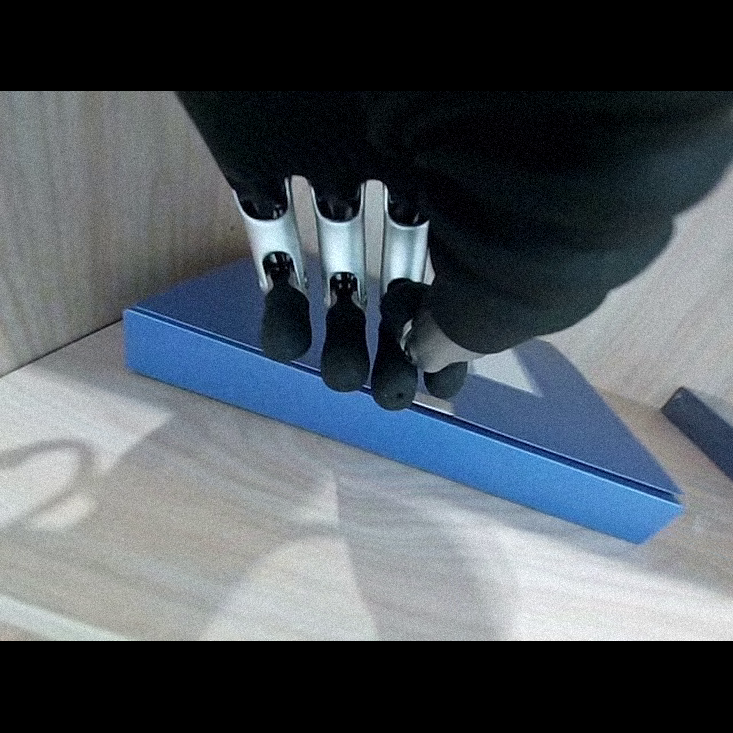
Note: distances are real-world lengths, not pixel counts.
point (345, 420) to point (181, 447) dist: 7.7 cm.
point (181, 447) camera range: 15.2 cm.
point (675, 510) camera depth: 20.2 cm.
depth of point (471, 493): 19.2 cm.
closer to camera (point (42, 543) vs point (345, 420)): Point (42, 543).
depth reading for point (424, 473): 19.2 cm.
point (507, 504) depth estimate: 19.5 cm.
